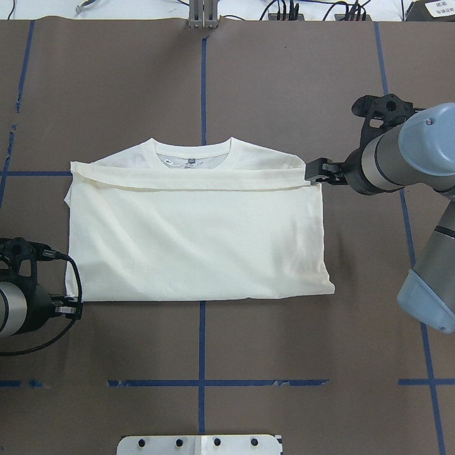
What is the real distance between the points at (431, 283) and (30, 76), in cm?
89.8
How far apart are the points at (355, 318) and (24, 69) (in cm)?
86.9
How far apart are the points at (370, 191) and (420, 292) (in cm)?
17.2
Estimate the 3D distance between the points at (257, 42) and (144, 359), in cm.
73.8
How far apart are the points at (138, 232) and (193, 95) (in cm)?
34.3
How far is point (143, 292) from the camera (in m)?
0.79
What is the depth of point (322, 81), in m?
0.98
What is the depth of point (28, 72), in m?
0.98
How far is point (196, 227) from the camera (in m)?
0.85
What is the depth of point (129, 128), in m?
0.94
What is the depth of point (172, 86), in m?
0.98
